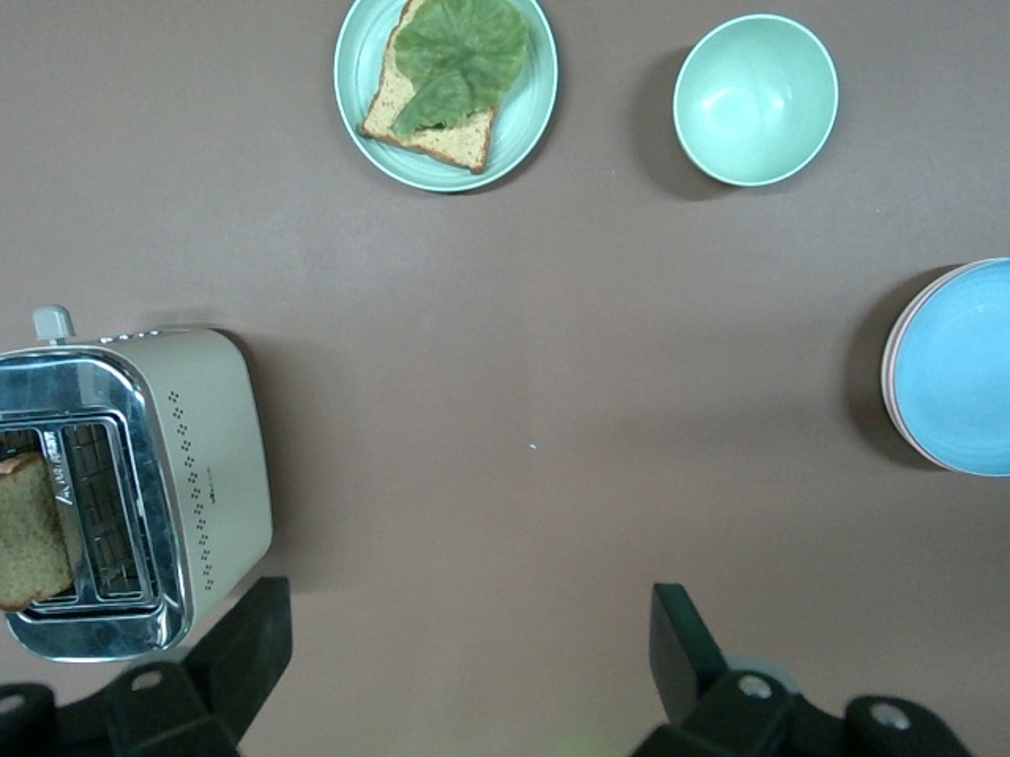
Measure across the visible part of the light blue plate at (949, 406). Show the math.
Physical span ≈ 17.5 cm
Edges: (947, 276), (947, 467)
Span in the image = 467 - 276 = 191 px
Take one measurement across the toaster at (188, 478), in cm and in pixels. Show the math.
Physical span ≈ 17.4 cm
Edges: (52, 484), (265, 476)
Span in the image = √((265 - 52)² + (484 - 476)²) = 213 px
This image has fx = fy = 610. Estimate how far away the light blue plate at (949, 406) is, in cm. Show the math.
Distance from the camera = focal length · physical span / span in the image = 610 · 17.5 / 191 = 55.9 cm
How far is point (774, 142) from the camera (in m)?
0.538
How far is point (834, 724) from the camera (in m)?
0.103
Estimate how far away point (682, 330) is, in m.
0.589
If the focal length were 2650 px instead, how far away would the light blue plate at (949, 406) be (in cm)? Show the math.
Distance from the camera = focal length · physical span / span in the image = 2650 · 17.5 / 191 = 242.8 cm
